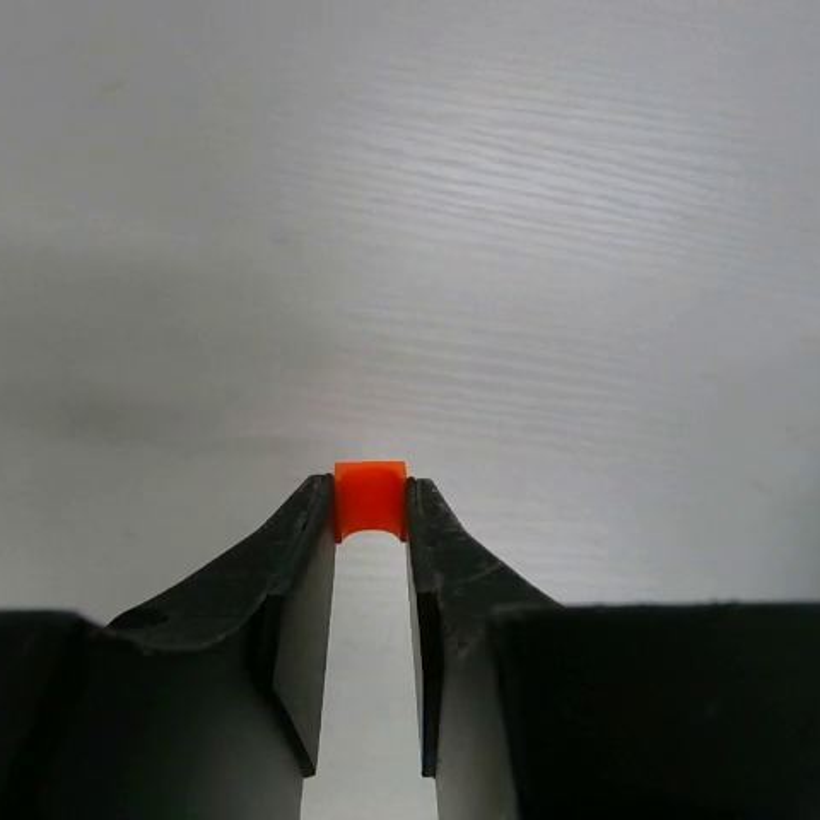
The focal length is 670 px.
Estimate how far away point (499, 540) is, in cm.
21.5
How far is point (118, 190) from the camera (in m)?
0.17
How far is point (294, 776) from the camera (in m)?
0.07
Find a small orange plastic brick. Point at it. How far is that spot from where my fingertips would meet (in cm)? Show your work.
Where the fingertips would meet: at (368, 492), depth ≈ 14.9 cm
Small orange plastic brick: at (368, 486), depth ≈ 14.0 cm
Ahead = object depth - fingertip depth = 14.0 - 14.9 = -0.9 cm
Right of the fingertips ≈ 0.0 cm
Down from the fingertips ≈ -0.2 cm
Total distance = √(ahead² + right² + down²) = √((-0.9)² + 0.0² + (-0.2)²) = 0.9 cm
